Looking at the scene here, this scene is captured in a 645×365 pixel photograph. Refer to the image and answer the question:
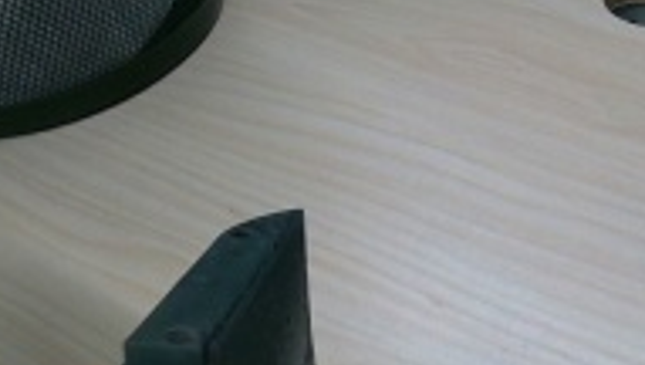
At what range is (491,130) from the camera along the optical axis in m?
0.32

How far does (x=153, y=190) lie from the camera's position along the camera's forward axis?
328mm

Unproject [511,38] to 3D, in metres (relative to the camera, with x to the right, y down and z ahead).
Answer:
(0.094, -0.072, 0.358)

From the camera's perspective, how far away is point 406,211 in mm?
292

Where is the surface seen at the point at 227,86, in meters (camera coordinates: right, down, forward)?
(-0.043, -0.046, 0.371)

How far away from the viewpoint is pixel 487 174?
298mm

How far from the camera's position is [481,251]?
0.890 ft

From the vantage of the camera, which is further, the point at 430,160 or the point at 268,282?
the point at 430,160

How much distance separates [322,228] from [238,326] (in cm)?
21.9

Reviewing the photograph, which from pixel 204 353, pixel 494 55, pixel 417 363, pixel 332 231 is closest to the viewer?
pixel 204 353

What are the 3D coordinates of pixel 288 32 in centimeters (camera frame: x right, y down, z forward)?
(-1.6, -7.8, 39.5)

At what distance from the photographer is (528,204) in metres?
0.28

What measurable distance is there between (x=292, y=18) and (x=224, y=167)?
111 mm

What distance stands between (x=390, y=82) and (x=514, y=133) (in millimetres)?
69

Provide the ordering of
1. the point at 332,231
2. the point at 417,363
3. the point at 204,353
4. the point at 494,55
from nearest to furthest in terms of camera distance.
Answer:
the point at 204,353 < the point at 417,363 < the point at 332,231 < the point at 494,55

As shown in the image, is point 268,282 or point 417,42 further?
point 417,42

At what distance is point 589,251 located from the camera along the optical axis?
0.26m

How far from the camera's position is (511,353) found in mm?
239

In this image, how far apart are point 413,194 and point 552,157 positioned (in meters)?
0.06

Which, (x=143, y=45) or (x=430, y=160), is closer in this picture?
(x=430, y=160)

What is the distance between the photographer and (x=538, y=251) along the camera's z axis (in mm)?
266

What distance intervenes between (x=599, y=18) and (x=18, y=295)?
288 millimetres

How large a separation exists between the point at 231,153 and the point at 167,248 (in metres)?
0.06
